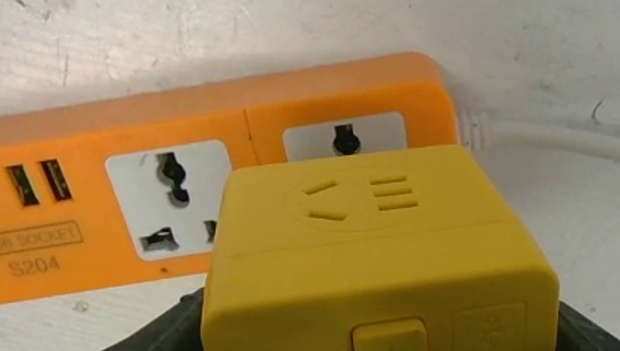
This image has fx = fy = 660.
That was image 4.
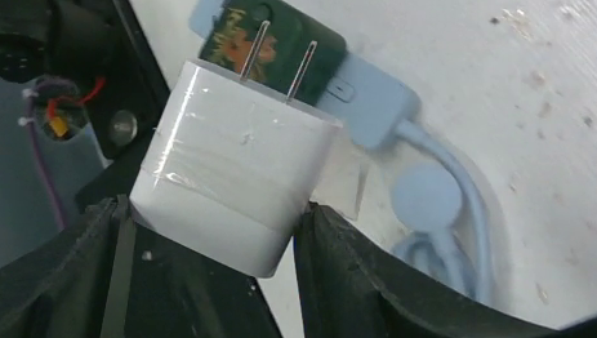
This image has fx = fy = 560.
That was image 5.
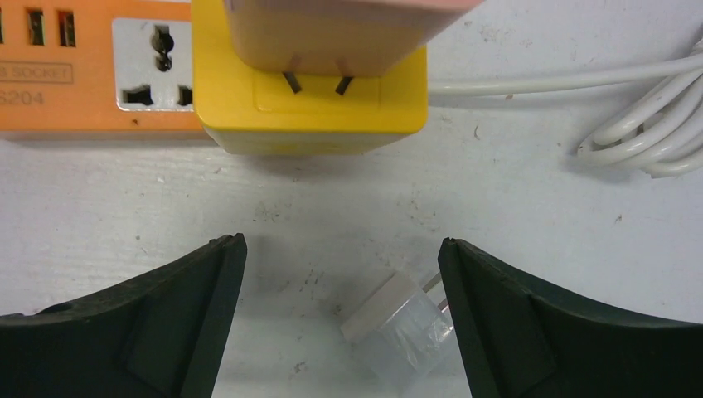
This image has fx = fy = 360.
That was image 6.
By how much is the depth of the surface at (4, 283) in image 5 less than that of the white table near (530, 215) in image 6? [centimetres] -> 12.3cm
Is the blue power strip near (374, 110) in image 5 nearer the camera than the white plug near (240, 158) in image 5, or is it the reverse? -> The white plug
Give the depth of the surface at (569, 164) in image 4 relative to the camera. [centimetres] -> Approx. 21.4cm
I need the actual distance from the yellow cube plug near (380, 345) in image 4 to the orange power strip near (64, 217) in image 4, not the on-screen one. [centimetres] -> Approx. 12.6cm
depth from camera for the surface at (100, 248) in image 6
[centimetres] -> Approx. 16.0cm
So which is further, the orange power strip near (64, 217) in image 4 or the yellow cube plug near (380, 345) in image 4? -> The orange power strip
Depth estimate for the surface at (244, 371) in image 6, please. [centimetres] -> Approx. 17.7cm
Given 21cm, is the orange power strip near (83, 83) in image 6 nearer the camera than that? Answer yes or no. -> Yes
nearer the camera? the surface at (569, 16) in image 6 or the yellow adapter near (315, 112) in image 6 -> The yellow adapter near (315, 112) in image 6
